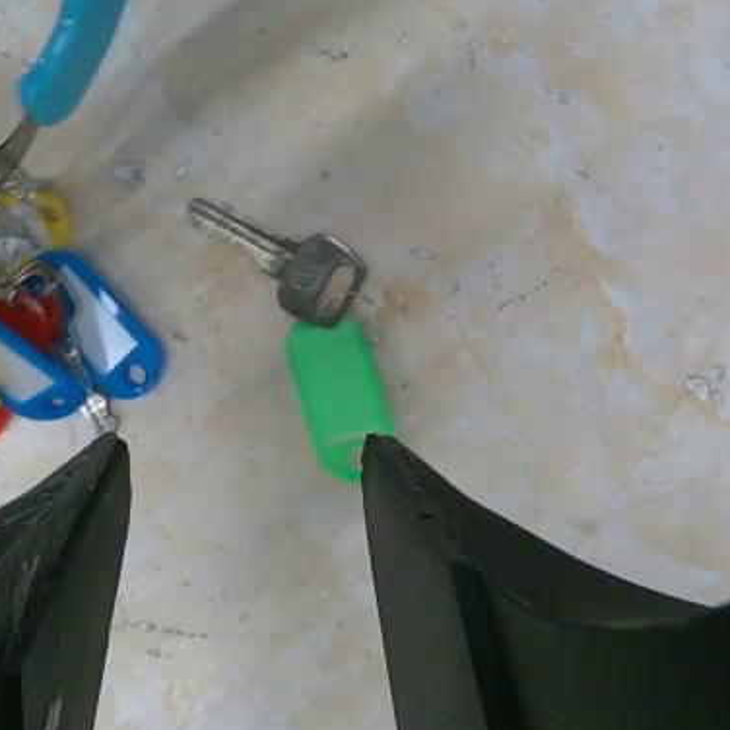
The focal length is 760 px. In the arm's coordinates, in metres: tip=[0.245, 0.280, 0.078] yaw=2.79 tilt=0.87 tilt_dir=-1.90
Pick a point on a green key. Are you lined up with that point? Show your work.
Green key: pixel (332, 365)
Spot straight below the gripper: (258, 415)
Offset right in the image: about 0.020 m
Offset up in the image: about 0.015 m
Image right, in the arm's axes = (cos(yaw), sin(yaw)) = (cos(2.79), sin(2.79)) = (-0.939, 0.344)
Image up, in the arm's axes = (-sin(yaw), cos(yaw)) = (-0.344, -0.939)
Move = offset right * image right + offset up * image up = 0.020 * (-0.939, 0.344) + 0.015 * (-0.344, -0.939) = (-0.024, -0.007) m
Goal = tip + move = (0.245, 0.280) + (-0.024, -0.007) = (0.221, 0.273) m
Length of the move = sqrt((-0.024)^2 + (-0.007)^2) = 0.025 m
Lined up (within 0.02 m)? 0.025 >= 0.02, so no
